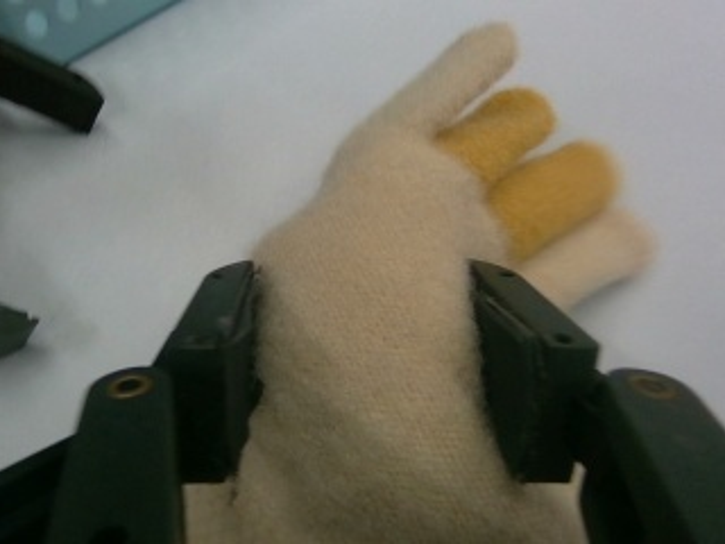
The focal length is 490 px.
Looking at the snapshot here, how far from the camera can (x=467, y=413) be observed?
0.269ft

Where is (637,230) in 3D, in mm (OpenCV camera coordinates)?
(79, -12, 150)

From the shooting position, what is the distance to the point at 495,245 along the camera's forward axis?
0.112 meters

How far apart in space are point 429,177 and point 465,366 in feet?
0.124

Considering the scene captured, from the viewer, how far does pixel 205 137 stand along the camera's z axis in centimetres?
18.0

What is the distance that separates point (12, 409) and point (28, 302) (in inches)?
1.37

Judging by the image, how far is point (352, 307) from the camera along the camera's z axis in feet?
0.284

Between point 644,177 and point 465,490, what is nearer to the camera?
point 465,490

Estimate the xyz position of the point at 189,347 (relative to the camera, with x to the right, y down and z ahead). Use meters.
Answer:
(-0.025, 0.011, 0.069)

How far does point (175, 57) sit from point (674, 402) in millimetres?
211

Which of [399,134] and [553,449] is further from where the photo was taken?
[399,134]

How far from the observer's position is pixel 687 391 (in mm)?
71

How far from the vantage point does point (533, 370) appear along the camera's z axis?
74 millimetres

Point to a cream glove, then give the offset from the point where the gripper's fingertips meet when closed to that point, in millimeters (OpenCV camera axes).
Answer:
(381, 375), offset (5, 8, -31)

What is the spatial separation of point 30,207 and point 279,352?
0.139 m

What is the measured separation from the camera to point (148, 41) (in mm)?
209

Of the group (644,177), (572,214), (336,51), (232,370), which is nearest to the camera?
(232,370)

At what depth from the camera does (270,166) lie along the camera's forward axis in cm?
17.2
